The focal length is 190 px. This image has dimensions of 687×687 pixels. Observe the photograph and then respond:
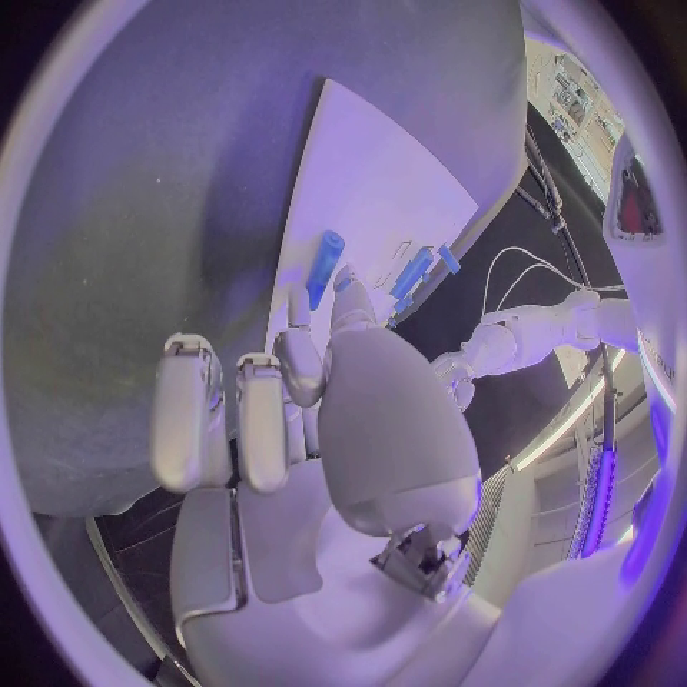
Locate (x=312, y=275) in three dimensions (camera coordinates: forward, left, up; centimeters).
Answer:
(11.9, 1.5, 3.4)

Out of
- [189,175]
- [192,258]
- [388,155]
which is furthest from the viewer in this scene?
[388,155]

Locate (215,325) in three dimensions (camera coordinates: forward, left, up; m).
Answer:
(0.105, 0.074, 0.009)

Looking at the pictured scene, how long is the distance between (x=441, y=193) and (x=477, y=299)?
668mm

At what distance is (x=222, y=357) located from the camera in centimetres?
13.4

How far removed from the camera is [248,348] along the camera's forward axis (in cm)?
15.1

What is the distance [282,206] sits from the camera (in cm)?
8.2

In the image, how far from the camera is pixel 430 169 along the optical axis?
12.1 cm

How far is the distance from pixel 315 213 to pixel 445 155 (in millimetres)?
127

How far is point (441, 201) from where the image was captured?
0.17m

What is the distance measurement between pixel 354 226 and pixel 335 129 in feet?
0.20

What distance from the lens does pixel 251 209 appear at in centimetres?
7.2

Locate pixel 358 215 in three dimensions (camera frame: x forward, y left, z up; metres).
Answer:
(0.116, -0.015, 0.067)

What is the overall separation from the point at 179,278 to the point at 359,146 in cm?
9.9

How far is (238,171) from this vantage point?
5.5 centimetres

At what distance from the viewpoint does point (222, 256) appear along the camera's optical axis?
0.255ft

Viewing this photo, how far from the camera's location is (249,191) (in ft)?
0.21

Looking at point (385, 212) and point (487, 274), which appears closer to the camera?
point (385, 212)

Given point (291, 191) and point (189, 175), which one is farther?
point (291, 191)

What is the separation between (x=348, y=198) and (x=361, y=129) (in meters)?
0.03

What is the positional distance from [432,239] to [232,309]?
0.26 m

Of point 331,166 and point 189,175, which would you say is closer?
point 189,175

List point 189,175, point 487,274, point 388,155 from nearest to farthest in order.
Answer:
point 189,175
point 388,155
point 487,274
